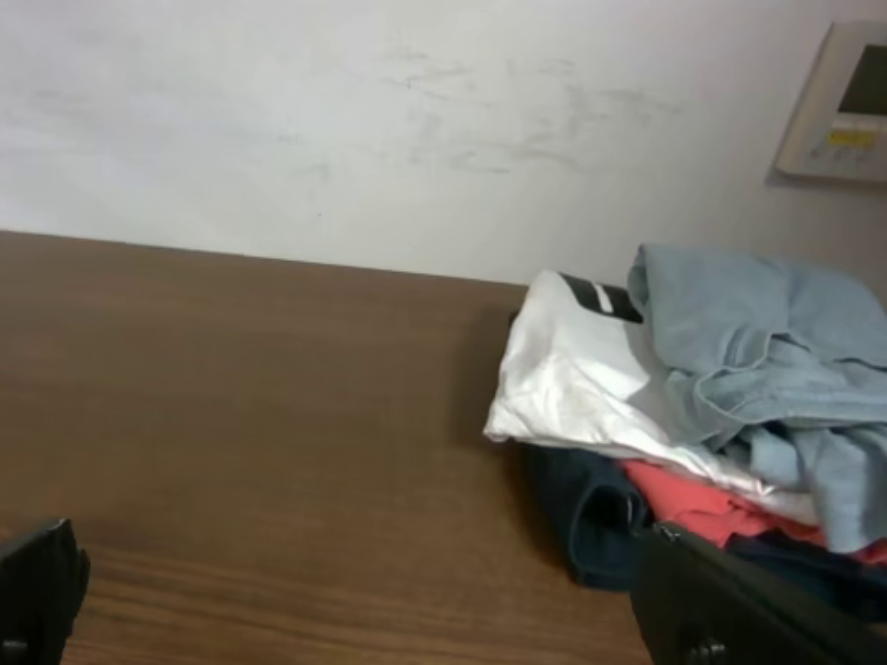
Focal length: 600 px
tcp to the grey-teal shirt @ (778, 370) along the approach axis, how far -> roughly 0.189 m
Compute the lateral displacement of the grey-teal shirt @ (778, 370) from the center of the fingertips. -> right 0.207 m
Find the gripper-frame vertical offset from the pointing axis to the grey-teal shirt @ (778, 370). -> down 0.068 m
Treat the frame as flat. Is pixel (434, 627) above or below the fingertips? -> below
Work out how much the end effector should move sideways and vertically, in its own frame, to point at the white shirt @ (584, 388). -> right 0.124 m, down 0.095 m
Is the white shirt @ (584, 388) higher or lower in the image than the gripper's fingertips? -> higher
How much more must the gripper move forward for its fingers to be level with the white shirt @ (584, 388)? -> roughly 0.216 m
